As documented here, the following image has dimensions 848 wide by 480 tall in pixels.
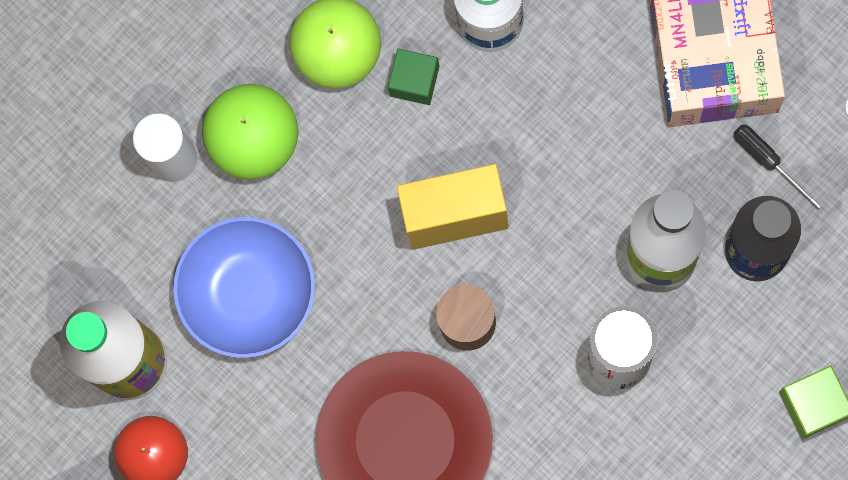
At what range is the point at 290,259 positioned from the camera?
213.3cm

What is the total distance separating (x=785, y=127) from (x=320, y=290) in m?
0.422

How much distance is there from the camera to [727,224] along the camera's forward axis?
2.132m

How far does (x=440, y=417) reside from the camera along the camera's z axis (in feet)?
6.935

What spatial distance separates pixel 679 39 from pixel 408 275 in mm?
305

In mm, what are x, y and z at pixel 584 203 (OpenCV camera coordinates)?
(137, -31, 2142)

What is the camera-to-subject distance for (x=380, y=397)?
211.9 centimetres

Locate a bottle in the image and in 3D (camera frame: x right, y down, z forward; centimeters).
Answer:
[113, 350], at (-24.4, 8.7, 196.8)

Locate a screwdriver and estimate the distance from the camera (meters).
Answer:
[764,154], 2.124 meters

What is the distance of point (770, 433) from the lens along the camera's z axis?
6.894 feet

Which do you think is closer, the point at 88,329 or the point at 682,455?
the point at 88,329

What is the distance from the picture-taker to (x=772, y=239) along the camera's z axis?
1.984 m

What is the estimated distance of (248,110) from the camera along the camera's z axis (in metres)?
2.094

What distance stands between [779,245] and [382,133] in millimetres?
370

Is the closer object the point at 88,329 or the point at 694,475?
the point at 88,329

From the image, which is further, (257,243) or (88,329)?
(257,243)

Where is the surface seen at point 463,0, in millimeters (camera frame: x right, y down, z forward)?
(33, -199, 2079)

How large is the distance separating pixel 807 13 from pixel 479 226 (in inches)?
13.55

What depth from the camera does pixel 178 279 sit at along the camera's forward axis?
6.946ft
